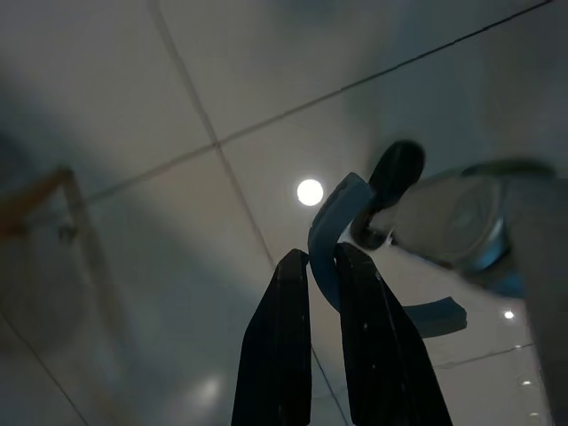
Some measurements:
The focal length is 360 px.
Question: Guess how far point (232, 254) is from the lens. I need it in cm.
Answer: ~68.5 centimeters

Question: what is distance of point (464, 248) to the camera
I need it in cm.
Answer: ~24.2 centimeters

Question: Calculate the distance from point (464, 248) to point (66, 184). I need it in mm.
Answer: ~718 millimeters

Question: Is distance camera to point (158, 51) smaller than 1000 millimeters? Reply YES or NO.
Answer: YES

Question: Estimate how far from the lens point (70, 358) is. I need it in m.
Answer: ~0.852 meters

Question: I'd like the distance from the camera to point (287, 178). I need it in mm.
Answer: ~644 millimeters

